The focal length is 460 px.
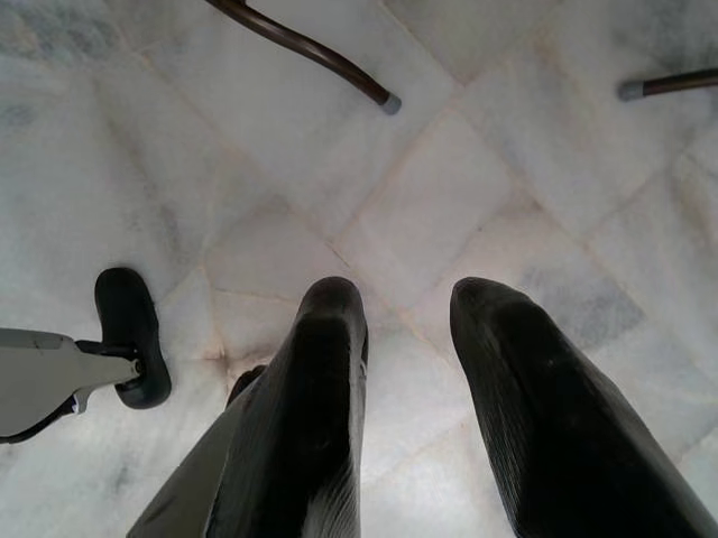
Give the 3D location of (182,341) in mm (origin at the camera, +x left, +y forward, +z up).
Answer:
(252, 641, -109)

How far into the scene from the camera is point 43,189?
0.64 metres

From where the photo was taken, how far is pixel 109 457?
640 mm

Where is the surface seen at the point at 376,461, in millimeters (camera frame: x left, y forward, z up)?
(-24, 644, -281)

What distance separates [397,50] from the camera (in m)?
0.65

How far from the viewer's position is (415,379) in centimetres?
64.6

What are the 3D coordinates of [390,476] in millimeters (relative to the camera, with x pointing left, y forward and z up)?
(-44, 645, -304)

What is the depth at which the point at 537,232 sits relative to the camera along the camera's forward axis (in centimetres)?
65.3

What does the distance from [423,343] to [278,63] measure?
452 millimetres

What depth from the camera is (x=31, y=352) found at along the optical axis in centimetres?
40.9

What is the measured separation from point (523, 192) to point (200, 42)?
0.51 m

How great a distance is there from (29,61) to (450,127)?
0.61 meters

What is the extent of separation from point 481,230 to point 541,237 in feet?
0.29

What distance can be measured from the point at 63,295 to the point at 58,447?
21.7cm

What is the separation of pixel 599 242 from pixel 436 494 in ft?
1.42

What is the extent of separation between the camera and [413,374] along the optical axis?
0.65m

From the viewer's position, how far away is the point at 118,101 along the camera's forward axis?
25.21 inches

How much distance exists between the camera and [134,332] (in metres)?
0.60
